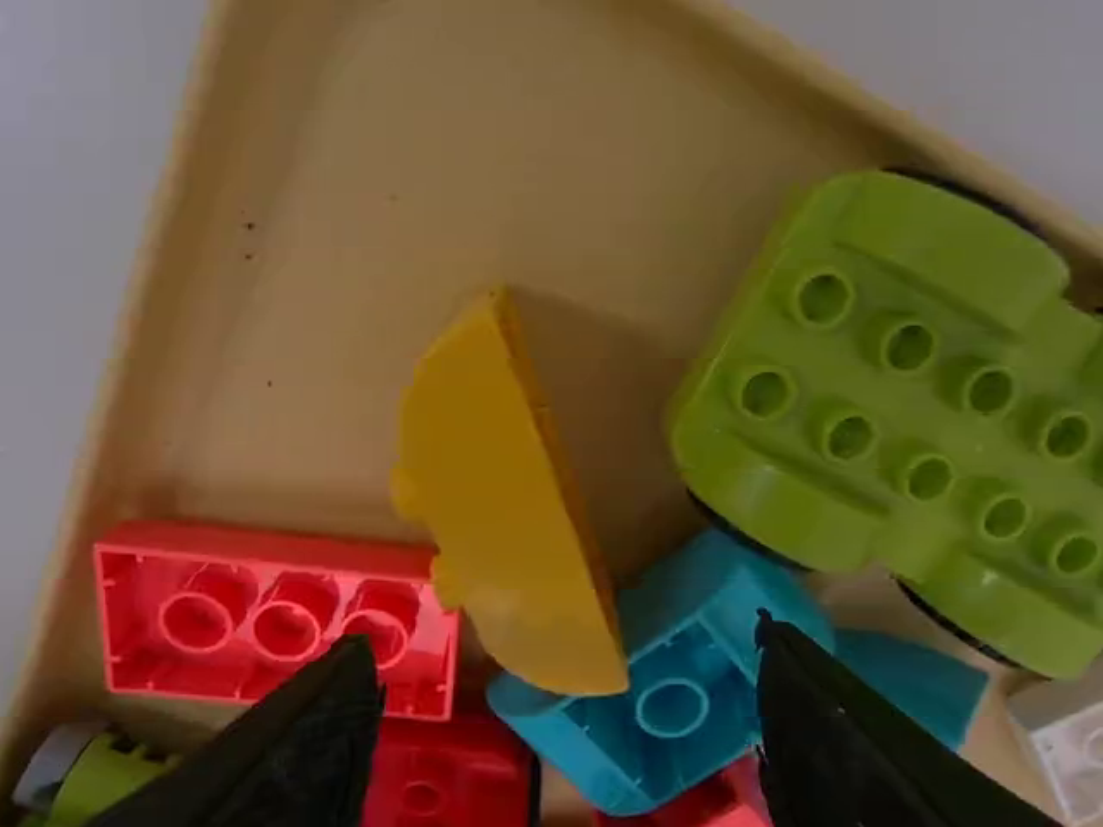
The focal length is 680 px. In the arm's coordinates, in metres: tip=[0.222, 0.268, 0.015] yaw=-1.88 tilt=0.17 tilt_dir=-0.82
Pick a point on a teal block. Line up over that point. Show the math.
Teal block: at (690, 688)
Where the gripper would land: (564, 624)
Gap right in the picture ≈ 0.024 m
Gap up in the picture ≈ -0.023 m
Picture right, in the arm's axes = (cos(yaw), sin(yaw)) = (cos(-1.88), sin(-1.88)) = (-0.304, -0.953)
Picture up, in the arm's axes = (-sin(yaw), cos(yaw)) = (0.953, -0.304)
Move = gap right · picture right + gap up · picture up = 0.024 · (-0.304, -0.953) + (-0.023) · (0.953, -0.304) = (-0.029, -0.016) m
Target = tip + move = (0.222, 0.268) + (-0.029, -0.016) = (0.193, 0.252) m
Distance to move = √((-0.029)² + (-0.016)²) = 0.033 m
Lined up before moving (within 0.02 m)? 0.033 ≥ 0.02, so no
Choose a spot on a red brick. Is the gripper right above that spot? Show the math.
Red brick: at (285, 603)
Where the gripper would land: (564, 624)
Gap right in the picture ≈ -0.048 m
Gap up in the picture ≈ -0.006 m (as if seen from straight overhead; perspective puts the point's pixel above the landing spot)
Picture right, in the arm's axes = (cos(yaw), sin(yaw)) = (cos(-1.88), sin(-1.88)) = (-0.304, -0.953)
Picture up, in the arm's axes = (-sin(yaw), cos(yaw)) = (0.953, -0.304)
Move = gap right · picture right + gap up · picture up = -0.048 · (-0.304, -0.953) + (-0.006) · (0.953, -0.304) = (0.009, 0.048) m
Target = tip + move = (0.222, 0.268) + (0.009, 0.048) = (0.231, 0.316) m
Distance to move = √(0.009² + 0.048²) = 0.049 m
Lined up (within 0.02 m)? 0.049 ≥ 0.02, so no
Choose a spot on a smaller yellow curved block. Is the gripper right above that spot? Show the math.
Smaller yellow curved block: at (509, 517)
Where the gripper would land: (564, 624)
Gap right in the picture ≈ -0.008 m
Gap up in the picture ≈ 0.018 m
Picture right, in the arm's axes = (cos(yaw), sin(yaw)) = (cos(-1.88), sin(-1.88)) = (-0.304, -0.953)
Picture up, in the arm's axes = (-sin(yaw), cos(yaw)) = (0.953, -0.304)
Move = gap right · picture right + gap up · picture up = -0.008 · (-0.304, -0.953) + 0.018 · (0.953, -0.304) = (0.020, 0.002) m
Target = tip + move = (0.222, 0.268) + (0.020, 0.002) = (0.242, 0.270) m
Distance to move = √(0.020² + 0.002²) = 0.02010 m
Lined up (within 0.02 m)? 0.02010 ≥ 0.02, so no
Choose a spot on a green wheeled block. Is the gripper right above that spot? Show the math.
Green wheeled block: at (897, 378)
Where the gripper would land: (564, 624)
Gap right in the picture ≈ 0.053 m
Gap up in the picture ≈ 0.036 m
Picture right, in the arm's axes = (cos(yaw), sin(yaw)) = (cos(-1.88), sin(-1.88)) = (-0.304, -0.953)
Picture up, in the arm's axes = (-sin(yaw), cos(yaw)) = (0.953, -0.304)
Move = gap right · picture right + gap up · picture up = 0.053 · (-0.304, -0.953) + 0.036 · (0.953, -0.304) = (0.018, -0.061) m
Target = tip + move = (0.222, 0.268) + (0.018, -0.061) = (0.240, 0.207) m
Distance to move = √(0.018² + (-0.061)²) = 0.064 m
Lined up (within 0.02 m)? 0.064 ≥ 0.02, so no
